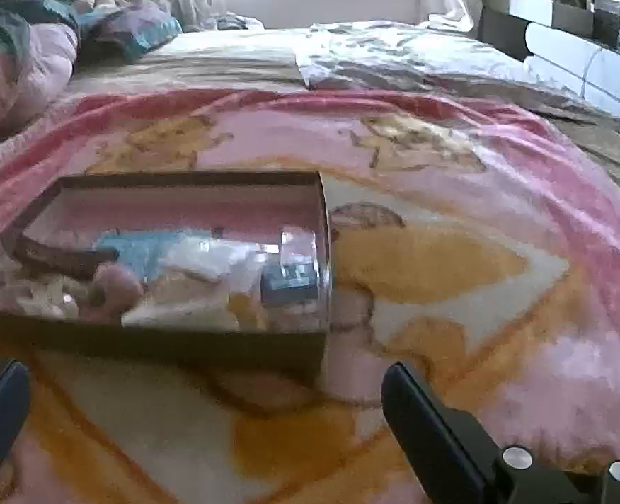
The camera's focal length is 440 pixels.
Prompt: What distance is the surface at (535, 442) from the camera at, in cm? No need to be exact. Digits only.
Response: 23

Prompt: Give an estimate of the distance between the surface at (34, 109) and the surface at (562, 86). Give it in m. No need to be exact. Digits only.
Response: 1.28

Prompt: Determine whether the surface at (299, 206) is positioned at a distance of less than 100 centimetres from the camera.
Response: Yes

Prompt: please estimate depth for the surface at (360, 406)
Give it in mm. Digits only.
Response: 260

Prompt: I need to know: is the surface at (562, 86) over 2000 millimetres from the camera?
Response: No

